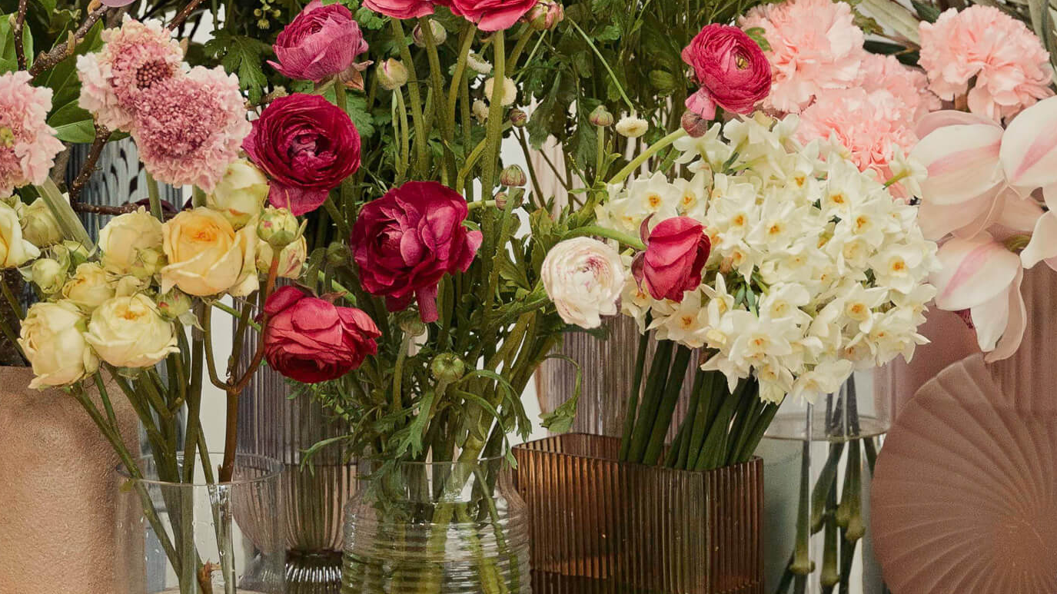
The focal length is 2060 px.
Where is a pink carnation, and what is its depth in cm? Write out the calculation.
Position in the image: (985, 61)
Edge pixels: (920, 32), (1049, 89)
Apparent size = √((1049 − 920)² + (89 − 32)²) = 141 px
Actual size ≈ 7.8 cm
Distance = focal length × actual size / apparent size = 2060 × 7.8 / 141 = 114.0 cm
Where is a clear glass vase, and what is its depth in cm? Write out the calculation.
Position in the image: (205, 526)
Edge pixels: (124, 526), (284, 526)
Apparent size = 284 − 124 = 160 px
Actual size ≈ 7.9 cm
Distance = focal length × actual size / apparent size = 2060 × 7.9 / 160 = 101.7 cm
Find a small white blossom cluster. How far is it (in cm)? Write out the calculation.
Position in the image: (785, 260)
Edge pixels: (653, 175), (920, 343)
Apparent size = √((920 − 653)² + (343 − 175)²) = 315 px
Actual size ≈ 15.7 cm
Distance = focal length × actual size / apparent size = 2060 × 15.7 / 315 = 102.7 cm
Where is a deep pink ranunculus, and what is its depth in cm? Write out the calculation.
Position in the image: (413, 243)
Edge pixels: (385, 303), (445, 185)
Apparent size = √((445 − 385)² + (303 − 185)²) = 132 px
Actual size ≈ 6.2 cm
Distance = focal length × actual size / apparent size = 2060 × 6.2 / 132 = 96.8 cm
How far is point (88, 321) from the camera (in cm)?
94.2
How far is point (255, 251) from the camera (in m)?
0.95
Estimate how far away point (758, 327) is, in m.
0.99
